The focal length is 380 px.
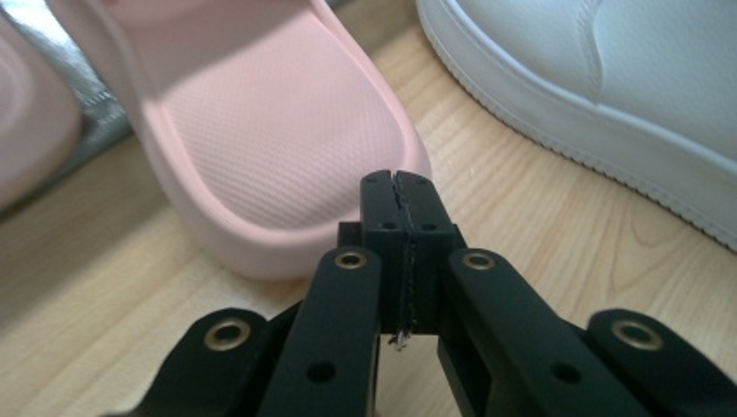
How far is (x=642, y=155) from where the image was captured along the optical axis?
0.16 m

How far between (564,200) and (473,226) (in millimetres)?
46

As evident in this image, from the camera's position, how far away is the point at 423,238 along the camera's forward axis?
8.0cm

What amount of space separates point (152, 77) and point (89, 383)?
4.30 inches

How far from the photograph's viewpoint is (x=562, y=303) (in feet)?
0.48

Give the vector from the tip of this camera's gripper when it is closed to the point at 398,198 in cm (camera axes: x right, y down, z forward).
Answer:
(-0.2, -0.4, -1.7)

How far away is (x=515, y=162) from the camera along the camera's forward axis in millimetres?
179

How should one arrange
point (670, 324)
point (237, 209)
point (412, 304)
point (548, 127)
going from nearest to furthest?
point (412, 304) → point (237, 209) → point (670, 324) → point (548, 127)

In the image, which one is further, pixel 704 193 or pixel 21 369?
pixel 704 193

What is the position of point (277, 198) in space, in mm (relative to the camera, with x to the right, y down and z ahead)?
(-30, -3, 122)

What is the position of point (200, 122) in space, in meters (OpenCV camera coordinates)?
(-0.059, -0.030, 0.131)

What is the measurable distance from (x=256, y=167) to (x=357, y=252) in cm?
6.3

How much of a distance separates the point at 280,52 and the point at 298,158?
56 mm

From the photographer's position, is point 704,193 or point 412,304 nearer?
point 412,304

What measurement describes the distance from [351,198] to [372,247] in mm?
38

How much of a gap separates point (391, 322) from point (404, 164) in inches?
2.35

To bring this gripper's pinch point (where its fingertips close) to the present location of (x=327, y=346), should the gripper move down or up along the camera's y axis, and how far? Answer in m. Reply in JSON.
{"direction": "down", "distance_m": 0.018}

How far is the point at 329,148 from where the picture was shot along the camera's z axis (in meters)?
0.12

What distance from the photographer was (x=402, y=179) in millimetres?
104

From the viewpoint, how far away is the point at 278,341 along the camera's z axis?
6.4 centimetres

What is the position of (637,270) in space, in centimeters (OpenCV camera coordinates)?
(11.2, 2.6, 15.6)

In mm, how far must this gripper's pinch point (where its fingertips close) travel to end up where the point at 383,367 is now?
57

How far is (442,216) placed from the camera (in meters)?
0.09

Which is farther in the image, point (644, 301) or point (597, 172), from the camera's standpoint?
point (597, 172)

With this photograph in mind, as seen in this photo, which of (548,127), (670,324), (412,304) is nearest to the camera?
(412,304)

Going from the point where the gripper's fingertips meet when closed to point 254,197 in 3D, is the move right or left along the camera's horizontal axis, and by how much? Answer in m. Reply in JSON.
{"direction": "left", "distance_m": 0.047}

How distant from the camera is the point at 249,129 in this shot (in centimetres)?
13.3
